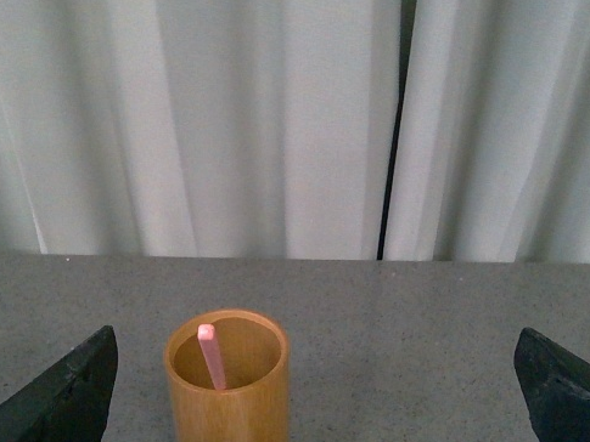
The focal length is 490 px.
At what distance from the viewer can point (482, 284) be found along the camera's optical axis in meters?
0.601

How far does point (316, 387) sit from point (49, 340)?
0.937 feet

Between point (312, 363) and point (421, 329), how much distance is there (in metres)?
0.131

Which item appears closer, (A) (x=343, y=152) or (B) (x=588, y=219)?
(A) (x=343, y=152)

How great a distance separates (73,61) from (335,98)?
0.979 feet

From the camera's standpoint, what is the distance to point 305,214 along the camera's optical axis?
61.4cm

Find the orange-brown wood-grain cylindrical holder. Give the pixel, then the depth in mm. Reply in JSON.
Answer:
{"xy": [228, 432], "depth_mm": 292}

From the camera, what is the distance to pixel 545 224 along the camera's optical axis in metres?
0.671

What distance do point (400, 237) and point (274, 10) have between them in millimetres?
315

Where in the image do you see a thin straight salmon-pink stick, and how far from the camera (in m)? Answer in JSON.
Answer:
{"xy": [208, 357], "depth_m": 0.235}

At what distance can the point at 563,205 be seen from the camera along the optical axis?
25.75 inches

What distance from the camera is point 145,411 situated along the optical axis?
420 mm

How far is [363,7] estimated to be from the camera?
1.599 feet

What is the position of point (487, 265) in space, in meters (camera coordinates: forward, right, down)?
(0.638, 0.247, 0.058)

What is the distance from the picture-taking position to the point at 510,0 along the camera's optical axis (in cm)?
51.8

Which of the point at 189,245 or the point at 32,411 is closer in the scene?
the point at 32,411

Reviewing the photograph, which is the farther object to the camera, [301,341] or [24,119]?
[24,119]

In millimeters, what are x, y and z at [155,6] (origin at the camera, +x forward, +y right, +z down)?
(481, -140, -215)

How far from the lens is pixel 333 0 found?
48.5 cm
